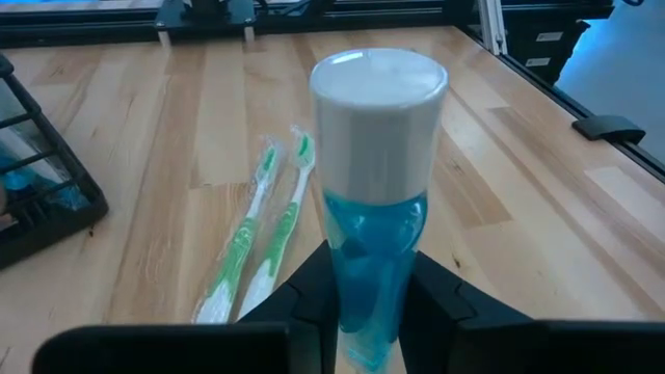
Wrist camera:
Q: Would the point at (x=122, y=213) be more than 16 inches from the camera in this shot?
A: no
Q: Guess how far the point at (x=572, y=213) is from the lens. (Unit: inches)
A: 9.4 inches
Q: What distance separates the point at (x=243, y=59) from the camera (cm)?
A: 40.4 centimeters
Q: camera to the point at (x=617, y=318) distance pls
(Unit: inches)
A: 7.2 inches
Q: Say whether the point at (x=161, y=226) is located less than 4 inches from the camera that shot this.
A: no
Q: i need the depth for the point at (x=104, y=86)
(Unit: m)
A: 0.348 meters
